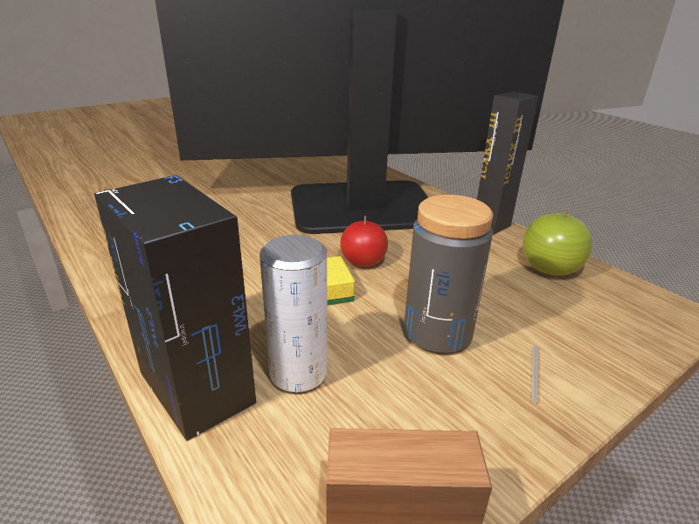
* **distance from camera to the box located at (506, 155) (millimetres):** 649
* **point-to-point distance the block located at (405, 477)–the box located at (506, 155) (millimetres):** 472
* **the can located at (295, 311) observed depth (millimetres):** 385
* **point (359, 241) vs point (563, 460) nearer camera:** point (563, 460)
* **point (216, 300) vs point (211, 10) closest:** point (216, 300)
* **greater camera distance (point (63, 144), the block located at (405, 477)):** point (63, 144)
